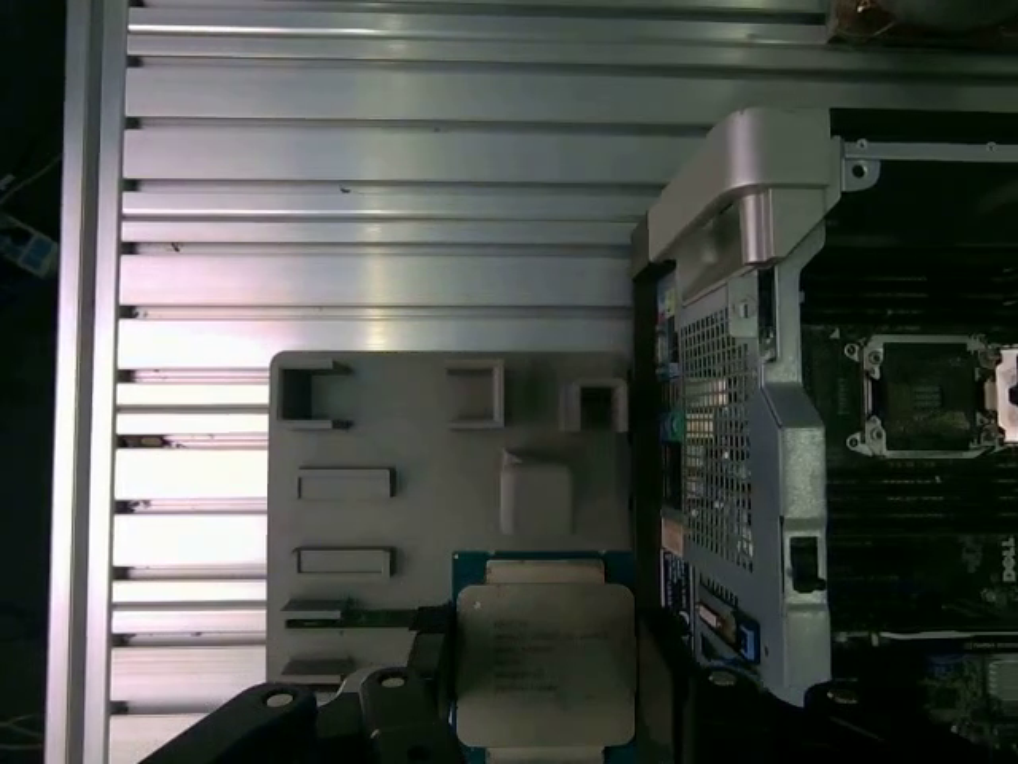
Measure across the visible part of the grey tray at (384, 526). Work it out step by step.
Physical size: about 21.8 cm
Opposite edges: (267, 517), (629, 511)
Size in the image = sqrt((629 - 267)^2 + (517 - 511)^2) = 362 px
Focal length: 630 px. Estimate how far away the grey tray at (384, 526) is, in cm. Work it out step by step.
Distance from the camera = focal length * physical size / size in the image = 630 * 21.8 / 362 = 37.9 cm
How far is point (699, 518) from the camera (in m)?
0.31
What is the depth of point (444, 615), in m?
0.14
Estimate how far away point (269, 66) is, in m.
0.39
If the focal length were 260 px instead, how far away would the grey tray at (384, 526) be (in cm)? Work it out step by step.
Distance from the camera = focal length * physical size / size in the image = 260 * 21.8 / 362 = 15.7 cm
